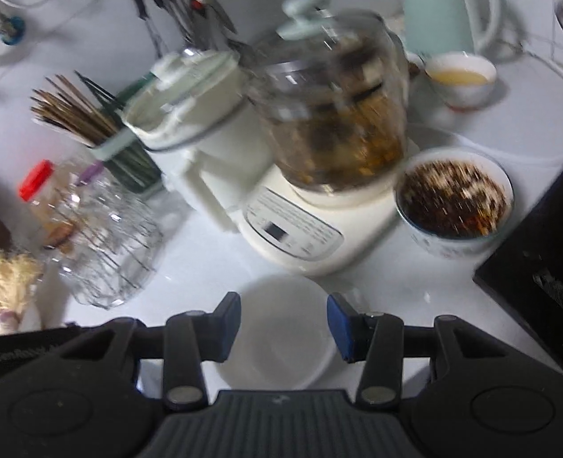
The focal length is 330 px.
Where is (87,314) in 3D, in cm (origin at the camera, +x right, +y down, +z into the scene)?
(-30.3, 13.5, 44.1)

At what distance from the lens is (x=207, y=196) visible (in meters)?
0.373

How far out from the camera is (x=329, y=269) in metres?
0.323

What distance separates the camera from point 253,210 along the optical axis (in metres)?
0.399

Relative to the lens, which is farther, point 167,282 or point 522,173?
point 167,282

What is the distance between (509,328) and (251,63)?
34.0 centimetres

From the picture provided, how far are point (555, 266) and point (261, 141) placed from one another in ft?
1.261

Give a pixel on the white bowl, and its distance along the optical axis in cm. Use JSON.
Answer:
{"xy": [282, 329], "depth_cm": 32.6}

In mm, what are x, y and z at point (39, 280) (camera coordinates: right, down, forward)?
(-498, 111, 545)

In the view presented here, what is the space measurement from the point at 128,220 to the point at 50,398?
41.3 centimetres

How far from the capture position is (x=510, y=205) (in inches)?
9.76

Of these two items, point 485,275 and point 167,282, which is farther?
point 167,282

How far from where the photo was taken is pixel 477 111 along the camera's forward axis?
42.3cm

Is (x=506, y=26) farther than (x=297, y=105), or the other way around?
(x=506, y=26)

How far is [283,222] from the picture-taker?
37.2cm

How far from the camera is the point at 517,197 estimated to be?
31.8 centimetres

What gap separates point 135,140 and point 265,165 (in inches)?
9.33

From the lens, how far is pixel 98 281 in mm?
402
